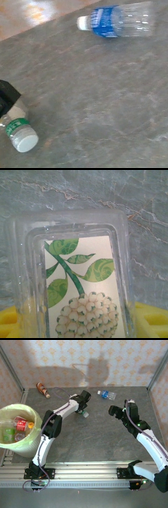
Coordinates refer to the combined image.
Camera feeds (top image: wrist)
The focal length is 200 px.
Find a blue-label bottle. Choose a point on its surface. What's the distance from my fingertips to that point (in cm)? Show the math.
Where the fingertips would meet: pixel (97, 159), depth ≈ 9.3 cm
Blue-label bottle: pixel (118, 19), depth ≈ 38.3 cm
Forward = object depth - fingertip depth = 38.3 - 9.3 = 29.0 cm
Right of the fingertips ≈ 4.1 cm
Down from the fingertips ≈ -16.1 cm
Straight-line distance = sqrt(forward^2 + right^2 + down^2) = sqrt(29.0^2 + 4.1^2 + (-16.1)^2) = 33.4 cm
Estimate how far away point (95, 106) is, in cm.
37.2
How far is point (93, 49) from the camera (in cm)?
44.1
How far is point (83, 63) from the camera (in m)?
0.433
